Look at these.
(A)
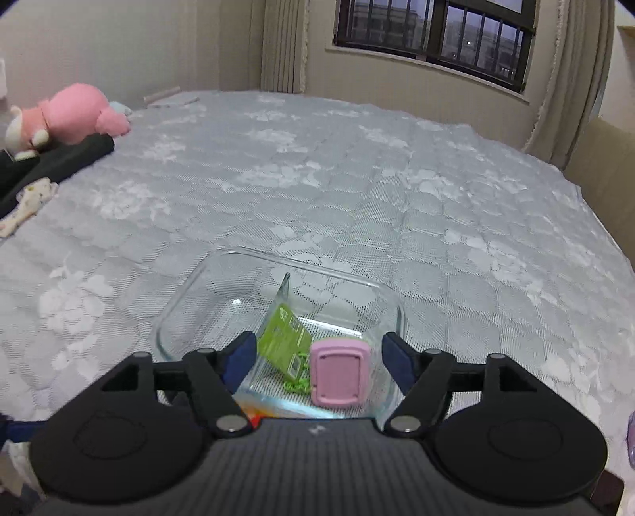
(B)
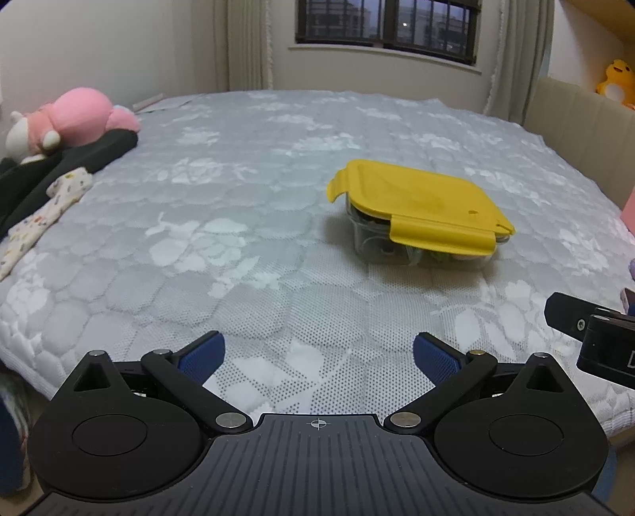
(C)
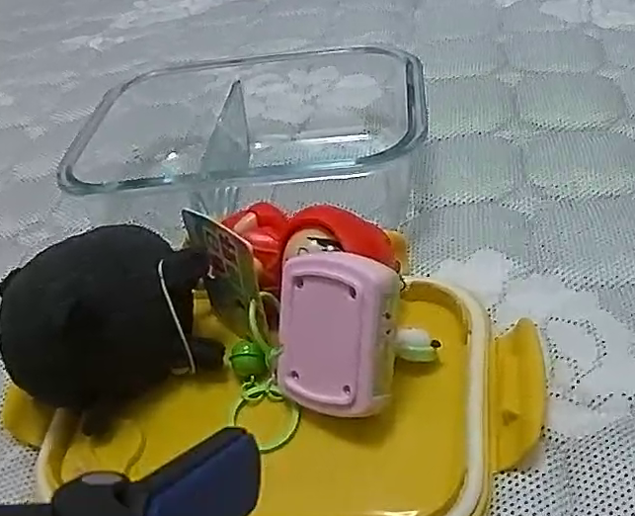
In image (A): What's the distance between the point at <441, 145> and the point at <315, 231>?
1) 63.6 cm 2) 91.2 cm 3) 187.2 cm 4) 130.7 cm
1
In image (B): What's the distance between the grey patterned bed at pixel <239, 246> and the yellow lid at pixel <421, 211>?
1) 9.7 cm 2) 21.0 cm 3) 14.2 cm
2
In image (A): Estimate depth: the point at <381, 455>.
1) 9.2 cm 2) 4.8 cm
2
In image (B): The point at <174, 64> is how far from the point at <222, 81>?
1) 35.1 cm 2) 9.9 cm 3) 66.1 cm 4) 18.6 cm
3
